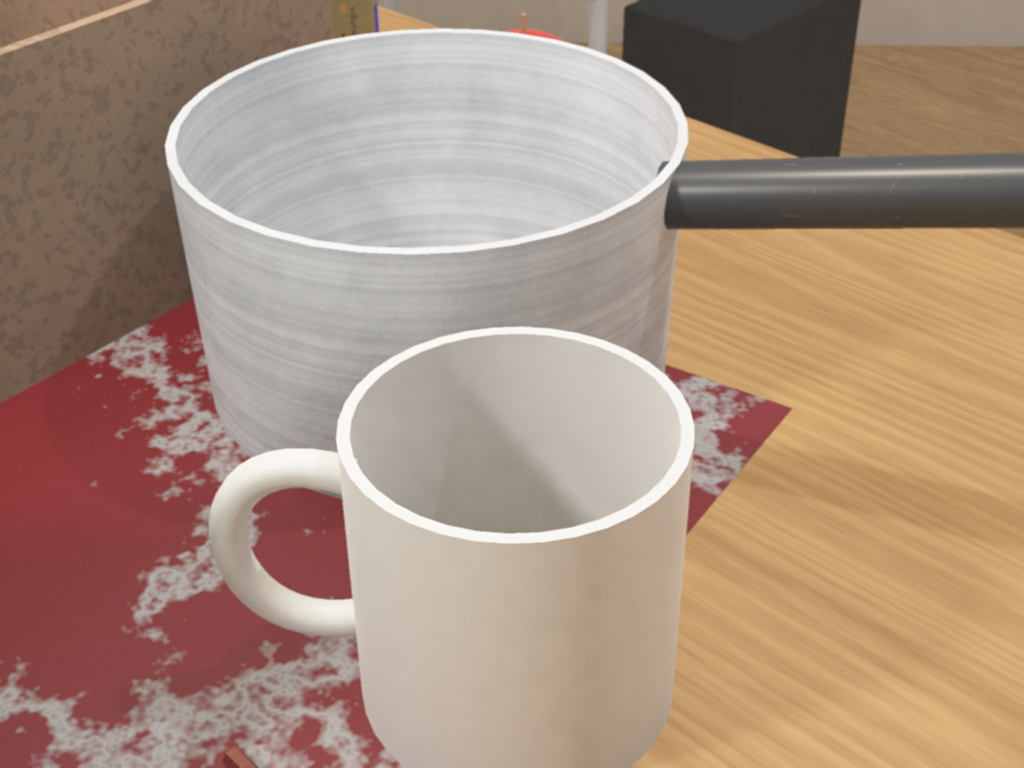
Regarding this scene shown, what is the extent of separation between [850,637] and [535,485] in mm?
100

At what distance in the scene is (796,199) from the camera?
0.417 m

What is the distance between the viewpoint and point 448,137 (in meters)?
0.551

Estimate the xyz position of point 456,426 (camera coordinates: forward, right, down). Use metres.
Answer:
(0.384, -0.015, 0.012)

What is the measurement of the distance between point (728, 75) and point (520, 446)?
6.352ft

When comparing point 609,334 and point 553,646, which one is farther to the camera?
point 609,334

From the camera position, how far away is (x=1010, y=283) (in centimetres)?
55.8

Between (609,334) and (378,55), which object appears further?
(378,55)

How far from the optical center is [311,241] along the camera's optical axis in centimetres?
39.7

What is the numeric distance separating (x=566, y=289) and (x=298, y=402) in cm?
9.2

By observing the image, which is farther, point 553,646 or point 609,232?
point 609,232

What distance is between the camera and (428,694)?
33.9cm

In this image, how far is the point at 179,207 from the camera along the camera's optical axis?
439mm

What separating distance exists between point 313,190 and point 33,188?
0.110m

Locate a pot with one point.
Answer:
[474,178]

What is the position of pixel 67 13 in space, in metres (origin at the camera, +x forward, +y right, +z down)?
(0.667, -0.212, -0.177)

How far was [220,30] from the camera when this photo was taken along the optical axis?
516mm

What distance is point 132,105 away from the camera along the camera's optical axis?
49.6cm
